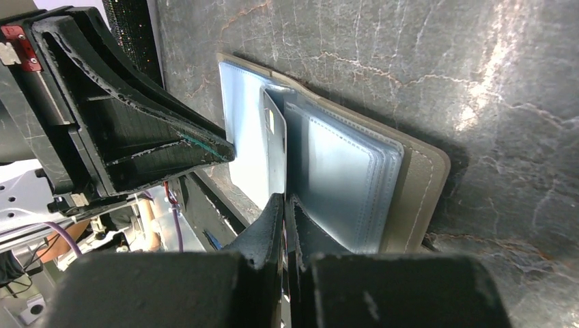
In this image, the depth of point (485,22) is roughly 7.5 cm.
The distance of point (313,80) from point (504,244) is about 9.5 cm.
The camera sees point (530,273) at a depth of 8.5 cm.
The distance between the camera and point (39,155) comes out to 15.2 cm.
As far as I can tell, point (504,244) is 8.8 cm from the camera.
The range offset of point (284,134) beyond point (445,227) is 4.4 cm.
